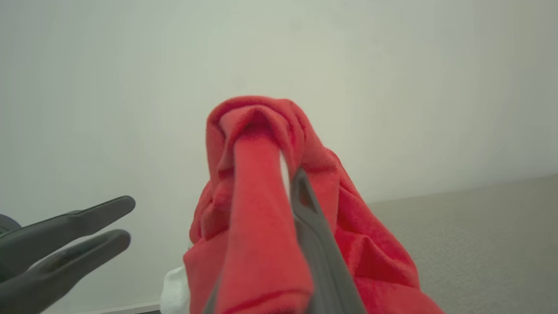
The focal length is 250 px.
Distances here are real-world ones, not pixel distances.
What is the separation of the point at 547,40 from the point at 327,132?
2.232ft

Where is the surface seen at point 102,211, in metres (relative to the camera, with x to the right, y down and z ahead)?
(-0.112, 0.035, 0.160)

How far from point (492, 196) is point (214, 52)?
67.9 cm

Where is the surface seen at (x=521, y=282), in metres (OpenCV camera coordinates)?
(0.304, 0.156, 0.269)

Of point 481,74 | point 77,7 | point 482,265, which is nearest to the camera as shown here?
point 482,265

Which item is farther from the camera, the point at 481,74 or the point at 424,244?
the point at 481,74

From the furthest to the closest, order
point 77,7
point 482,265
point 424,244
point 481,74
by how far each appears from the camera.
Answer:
point 481,74, point 77,7, point 424,244, point 482,265

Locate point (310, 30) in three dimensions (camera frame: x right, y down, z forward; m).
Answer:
(0.072, -0.288, 0.573)

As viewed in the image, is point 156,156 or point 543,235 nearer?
point 543,235

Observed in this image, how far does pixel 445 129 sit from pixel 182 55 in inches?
27.68

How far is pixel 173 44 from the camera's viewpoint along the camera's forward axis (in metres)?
0.549

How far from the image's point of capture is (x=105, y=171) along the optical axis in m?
0.592

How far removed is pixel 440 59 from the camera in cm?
61.5

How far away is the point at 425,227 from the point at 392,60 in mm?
415

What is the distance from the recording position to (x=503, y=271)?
29.1 cm

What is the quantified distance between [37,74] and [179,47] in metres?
0.297

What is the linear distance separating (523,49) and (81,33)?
3.528ft

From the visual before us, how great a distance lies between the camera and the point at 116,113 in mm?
566

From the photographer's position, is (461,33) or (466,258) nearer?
(466,258)

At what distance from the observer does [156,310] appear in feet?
2.252

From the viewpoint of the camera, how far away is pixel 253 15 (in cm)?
55.3

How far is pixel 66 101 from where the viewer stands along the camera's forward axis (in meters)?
0.548

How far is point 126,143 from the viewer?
0.584m
